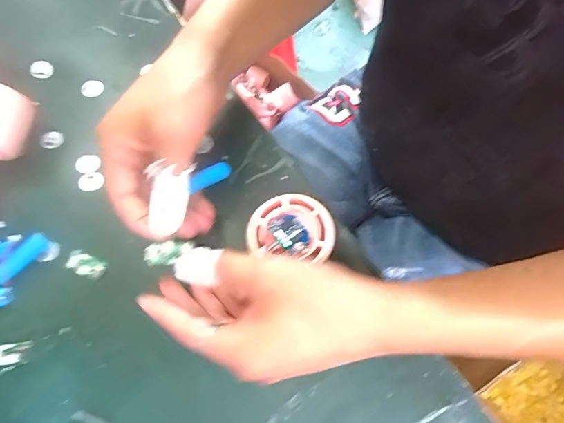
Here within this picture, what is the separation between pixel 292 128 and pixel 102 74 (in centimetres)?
20.3

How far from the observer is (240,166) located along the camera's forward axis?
33.4 cm

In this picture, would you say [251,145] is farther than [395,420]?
Yes

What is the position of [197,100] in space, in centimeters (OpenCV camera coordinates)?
(-5.6, -7.4, 25.8)

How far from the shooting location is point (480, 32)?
0.794 feet

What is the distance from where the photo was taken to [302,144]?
448 millimetres

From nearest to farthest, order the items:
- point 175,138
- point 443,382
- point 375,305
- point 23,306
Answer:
point 375,305 < point 175,138 < point 443,382 < point 23,306

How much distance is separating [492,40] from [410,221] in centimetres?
23.2

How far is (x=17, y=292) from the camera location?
0.31 metres

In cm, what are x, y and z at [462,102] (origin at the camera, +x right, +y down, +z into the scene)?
(13.0, -7.8, 27.9)

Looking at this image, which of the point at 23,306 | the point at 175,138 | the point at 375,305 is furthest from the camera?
the point at 23,306

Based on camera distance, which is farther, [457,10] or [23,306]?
[23,306]

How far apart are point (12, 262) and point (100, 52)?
0.682 feet

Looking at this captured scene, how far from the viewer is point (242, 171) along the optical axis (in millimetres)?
332

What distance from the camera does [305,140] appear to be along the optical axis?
450 millimetres

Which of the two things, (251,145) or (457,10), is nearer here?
(457,10)

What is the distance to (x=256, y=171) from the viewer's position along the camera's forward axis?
1.090 feet

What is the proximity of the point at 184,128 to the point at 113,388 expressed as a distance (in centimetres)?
19.9

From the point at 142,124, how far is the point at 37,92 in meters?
0.18

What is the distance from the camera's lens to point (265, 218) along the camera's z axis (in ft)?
0.88

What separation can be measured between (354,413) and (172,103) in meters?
0.24

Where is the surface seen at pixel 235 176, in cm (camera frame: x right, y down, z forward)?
(-4.0, -3.0, 33.1)

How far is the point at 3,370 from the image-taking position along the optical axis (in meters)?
0.29
